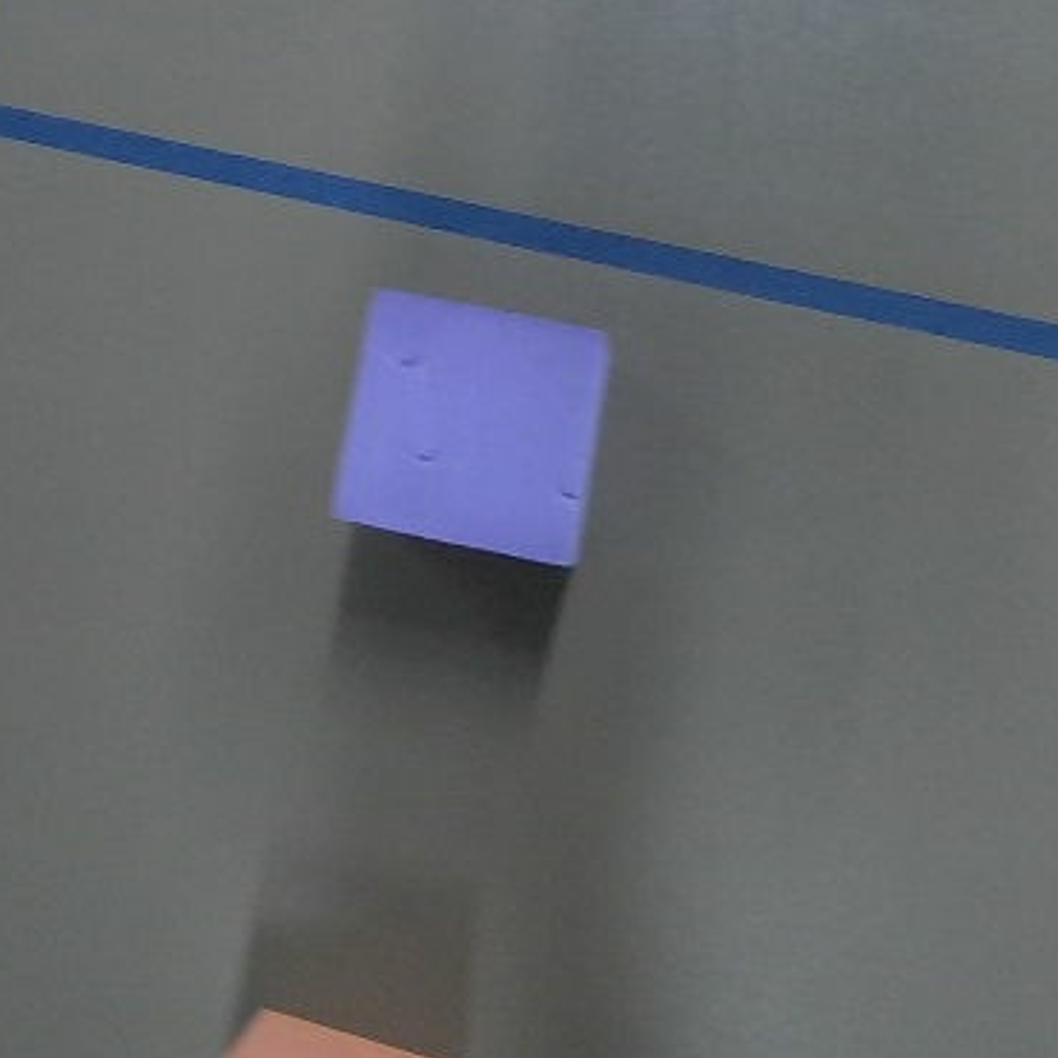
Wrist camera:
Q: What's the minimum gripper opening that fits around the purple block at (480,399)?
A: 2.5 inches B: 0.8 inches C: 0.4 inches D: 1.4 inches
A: A
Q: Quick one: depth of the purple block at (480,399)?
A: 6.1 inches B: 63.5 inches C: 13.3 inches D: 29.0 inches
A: C
